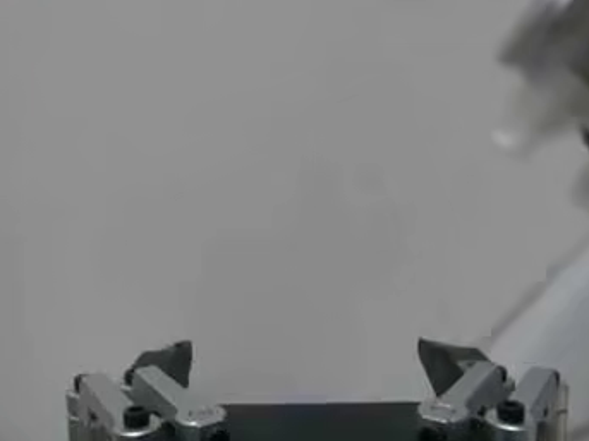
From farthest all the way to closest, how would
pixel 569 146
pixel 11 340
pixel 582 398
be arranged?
pixel 11 340, pixel 569 146, pixel 582 398

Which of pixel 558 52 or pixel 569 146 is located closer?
pixel 558 52

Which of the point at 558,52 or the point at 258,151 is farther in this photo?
the point at 258,151

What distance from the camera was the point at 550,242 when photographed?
0.636m

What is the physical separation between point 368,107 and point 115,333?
1.393 feet

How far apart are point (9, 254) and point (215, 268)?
28.1 cm

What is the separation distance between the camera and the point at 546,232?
0.635 meters

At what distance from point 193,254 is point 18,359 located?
0.291 metres

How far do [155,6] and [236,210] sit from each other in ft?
0.857

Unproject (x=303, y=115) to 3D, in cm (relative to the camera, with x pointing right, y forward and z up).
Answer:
(0.9, 65.5, 12.1)

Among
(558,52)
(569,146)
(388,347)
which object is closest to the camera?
(558,52)

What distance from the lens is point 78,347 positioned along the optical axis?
2.398ft

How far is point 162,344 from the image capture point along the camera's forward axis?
2.339ft

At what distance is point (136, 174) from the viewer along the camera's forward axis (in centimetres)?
69.2

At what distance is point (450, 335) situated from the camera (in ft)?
2.173

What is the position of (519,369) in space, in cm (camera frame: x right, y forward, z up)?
(21.6, 54.9, -14.4)

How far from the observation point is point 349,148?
2.143 ft

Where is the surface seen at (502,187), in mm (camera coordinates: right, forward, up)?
(231, 636, 36)

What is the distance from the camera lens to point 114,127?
2.259 ft

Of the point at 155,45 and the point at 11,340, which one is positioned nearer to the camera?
the point at 155,45

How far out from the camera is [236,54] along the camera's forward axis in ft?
2.156

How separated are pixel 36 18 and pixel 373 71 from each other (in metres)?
0.419
